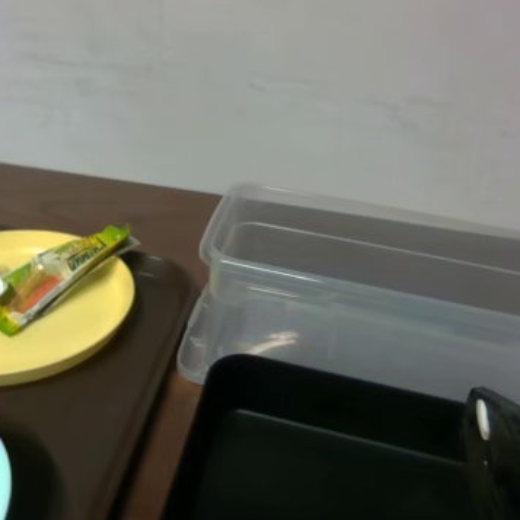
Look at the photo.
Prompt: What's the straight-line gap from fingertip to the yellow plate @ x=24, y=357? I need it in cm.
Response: 26.4

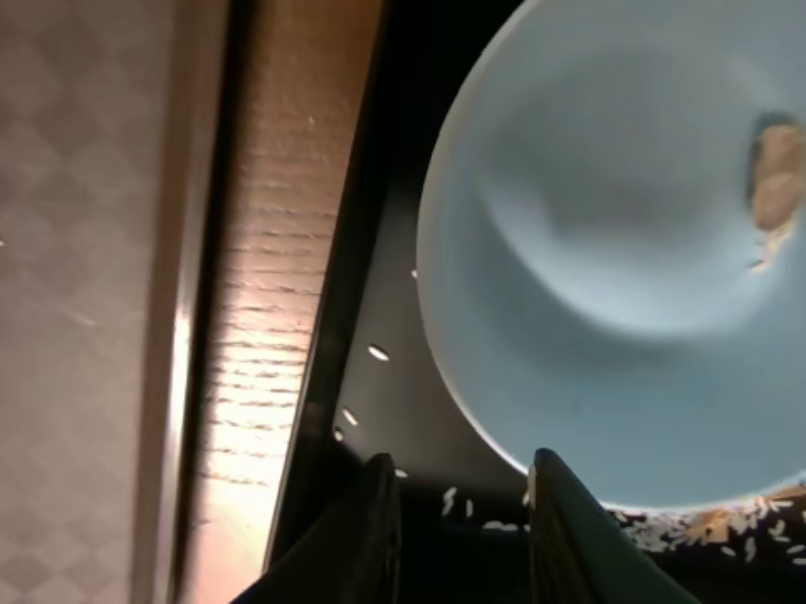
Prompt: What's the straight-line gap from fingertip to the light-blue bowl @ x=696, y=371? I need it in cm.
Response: 9.2

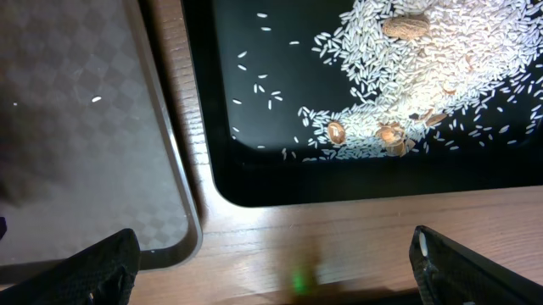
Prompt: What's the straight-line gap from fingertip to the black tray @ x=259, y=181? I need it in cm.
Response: 12.2

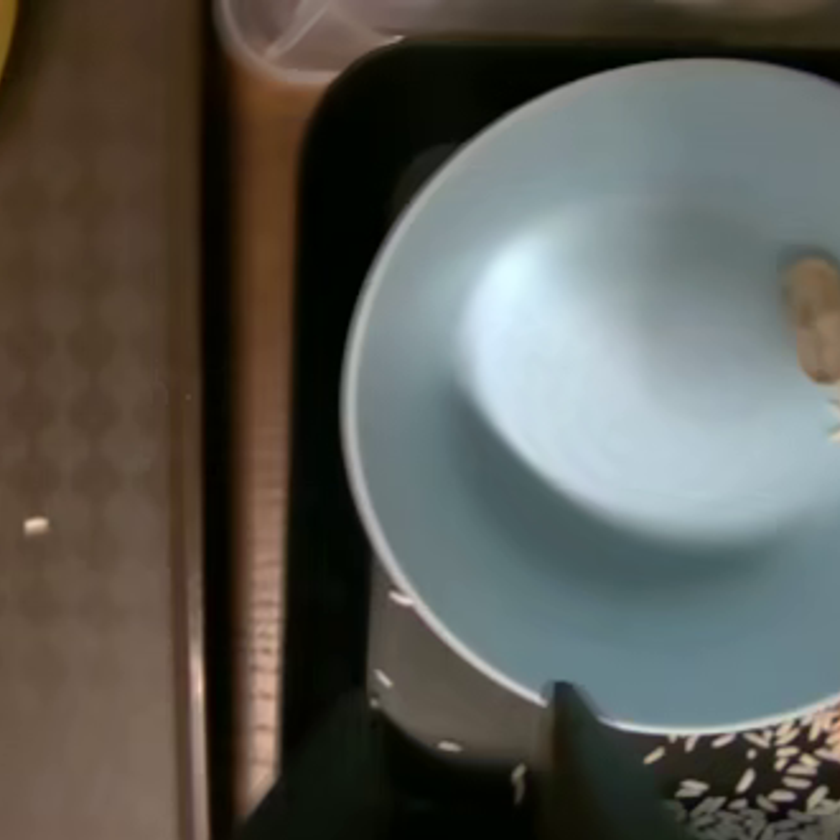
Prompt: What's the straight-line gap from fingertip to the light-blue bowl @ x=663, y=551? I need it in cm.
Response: 11.2

